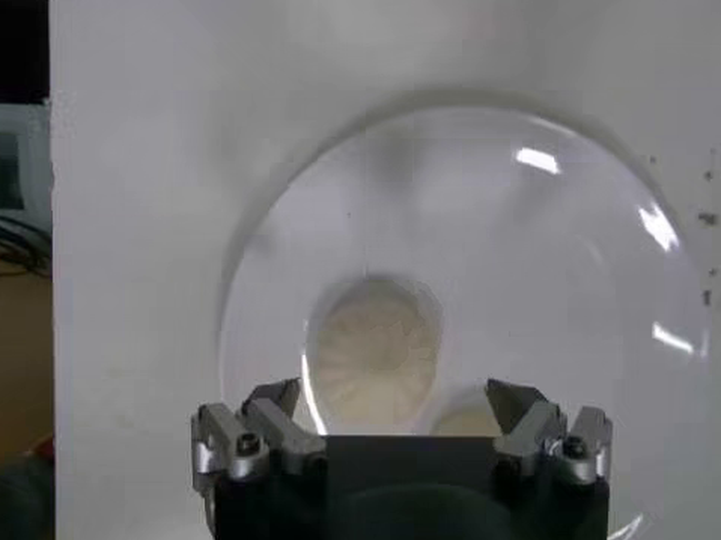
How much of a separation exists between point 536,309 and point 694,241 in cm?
12.7

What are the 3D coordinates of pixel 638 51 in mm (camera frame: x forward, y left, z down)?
(335, -193, -151)

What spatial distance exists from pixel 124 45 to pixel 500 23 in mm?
247

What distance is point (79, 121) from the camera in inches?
12.56

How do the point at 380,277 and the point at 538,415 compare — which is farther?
the point at 380,277

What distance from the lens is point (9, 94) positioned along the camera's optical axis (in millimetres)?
751

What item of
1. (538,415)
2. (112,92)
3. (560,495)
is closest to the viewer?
(560,495)

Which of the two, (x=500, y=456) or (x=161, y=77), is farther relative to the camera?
(x=161, y=77)

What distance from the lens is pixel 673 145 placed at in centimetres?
33.9

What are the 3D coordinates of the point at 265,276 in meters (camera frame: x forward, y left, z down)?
(0.313, 0.060, 0.004)

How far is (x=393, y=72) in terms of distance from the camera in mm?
327

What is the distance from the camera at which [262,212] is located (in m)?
0.33

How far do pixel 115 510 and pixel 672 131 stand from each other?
1.507ft

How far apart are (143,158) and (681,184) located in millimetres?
367

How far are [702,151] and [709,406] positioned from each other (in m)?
0.18

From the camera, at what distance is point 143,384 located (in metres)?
0.33

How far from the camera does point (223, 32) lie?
321 mm

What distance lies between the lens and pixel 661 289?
31.9 cm

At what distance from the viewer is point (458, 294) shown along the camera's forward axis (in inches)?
13.04

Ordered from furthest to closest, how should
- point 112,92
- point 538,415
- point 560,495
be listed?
point 112,92
point 538,415
point 560,495

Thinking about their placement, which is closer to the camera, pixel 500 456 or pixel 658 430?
pixel 500 456

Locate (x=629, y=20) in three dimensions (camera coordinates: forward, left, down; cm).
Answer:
(33.3, -18.6, -17.2)

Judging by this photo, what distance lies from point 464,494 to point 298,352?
200 millimetres
